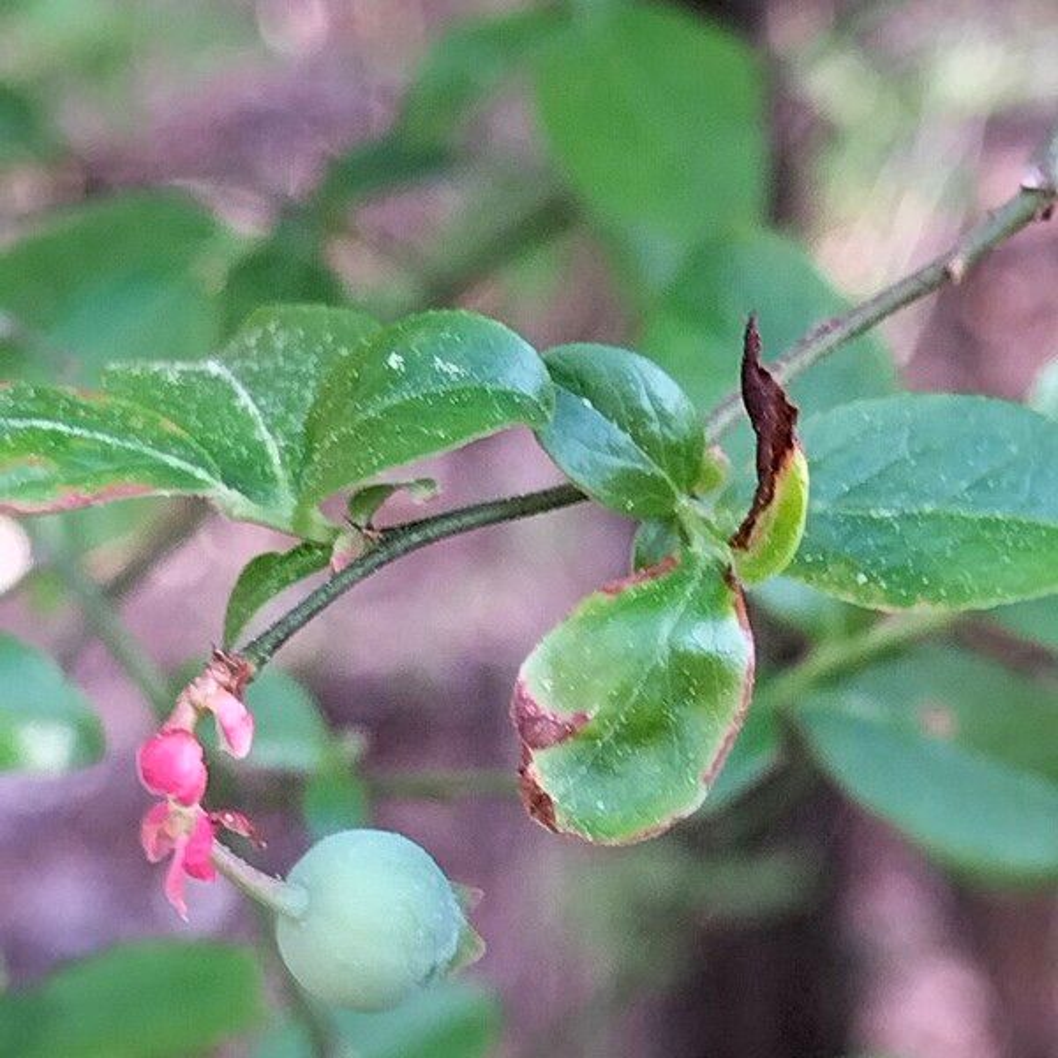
the pink bud on stalk at pixel <189, 774> depth estimate	12 cm
distance between the leaf tip at pixel <773, 473> and the unripe fruit at pixel <371, 921>	3 cm
the unripe fruit at pixel <371, 921> distance from lens	12 cm
camera depth of the leaf tip at pixel <773, 473>	12 cm
the branch at pixel <723, 418> depth estimate	13 cm
